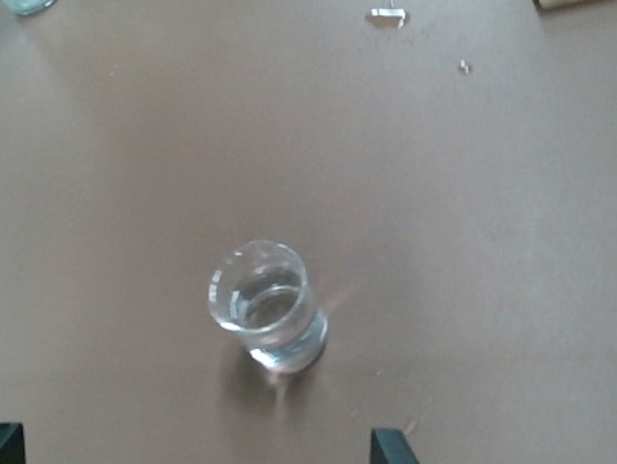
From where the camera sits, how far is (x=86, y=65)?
1.676 feet

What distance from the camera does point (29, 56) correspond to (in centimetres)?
54.1

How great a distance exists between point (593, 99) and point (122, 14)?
403 millimetres

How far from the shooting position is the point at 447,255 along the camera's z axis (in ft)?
1.10

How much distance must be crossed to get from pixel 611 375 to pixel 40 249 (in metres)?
0.35

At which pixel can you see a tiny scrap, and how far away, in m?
[389, 13], 0.451 m

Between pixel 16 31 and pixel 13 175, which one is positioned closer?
pixel 13 175

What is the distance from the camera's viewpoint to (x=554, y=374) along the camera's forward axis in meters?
0.29

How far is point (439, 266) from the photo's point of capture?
13.09 inches

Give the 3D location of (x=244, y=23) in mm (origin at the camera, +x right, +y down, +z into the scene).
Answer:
(-53, -173, 487)

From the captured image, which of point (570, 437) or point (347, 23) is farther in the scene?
point (347, 23)

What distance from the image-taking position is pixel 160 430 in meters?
0.32

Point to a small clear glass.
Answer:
(266,303)

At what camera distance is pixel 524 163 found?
356 mm

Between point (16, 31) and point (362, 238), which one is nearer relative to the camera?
point (362, 238)

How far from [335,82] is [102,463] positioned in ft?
0.95

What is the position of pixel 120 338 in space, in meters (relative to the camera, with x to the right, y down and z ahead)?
(-0.114, 0.065, 0.352)

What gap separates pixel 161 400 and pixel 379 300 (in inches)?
5.21

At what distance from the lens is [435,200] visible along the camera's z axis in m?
0.35
